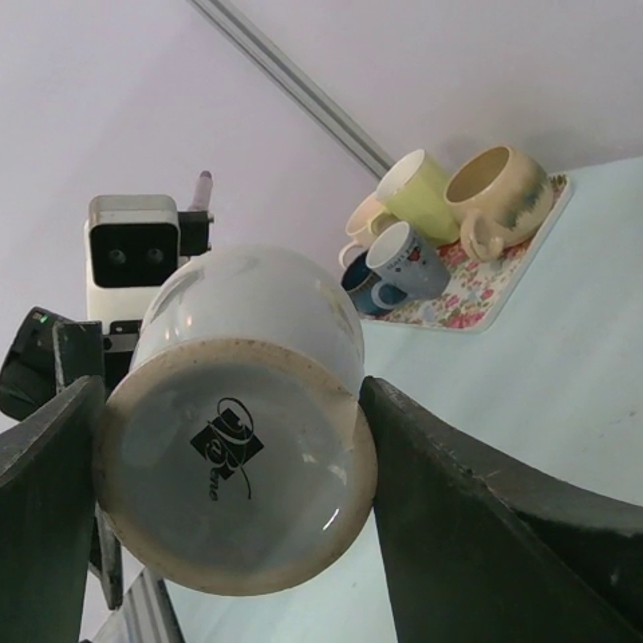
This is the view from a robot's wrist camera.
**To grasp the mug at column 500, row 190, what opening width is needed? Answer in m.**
0.100m

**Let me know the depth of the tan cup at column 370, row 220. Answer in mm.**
756mm

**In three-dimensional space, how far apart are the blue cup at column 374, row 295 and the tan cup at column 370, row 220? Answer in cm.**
10.0cm

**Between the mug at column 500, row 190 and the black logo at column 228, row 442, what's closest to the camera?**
the black logo

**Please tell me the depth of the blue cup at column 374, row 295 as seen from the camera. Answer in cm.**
74.3cm

